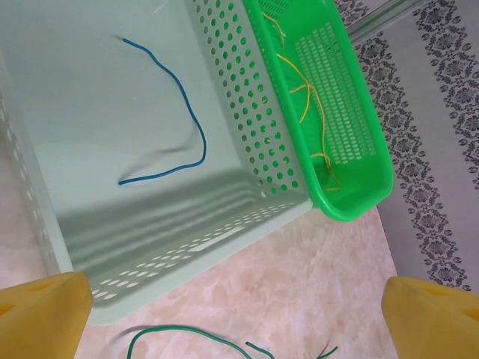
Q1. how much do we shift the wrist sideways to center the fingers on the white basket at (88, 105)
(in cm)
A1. Left: 13.4 centimetres

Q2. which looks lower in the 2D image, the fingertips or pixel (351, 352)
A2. Pixel (351, 352)

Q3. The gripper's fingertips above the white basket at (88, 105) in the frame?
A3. No

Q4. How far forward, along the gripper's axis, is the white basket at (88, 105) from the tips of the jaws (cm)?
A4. 19.7 centimetres

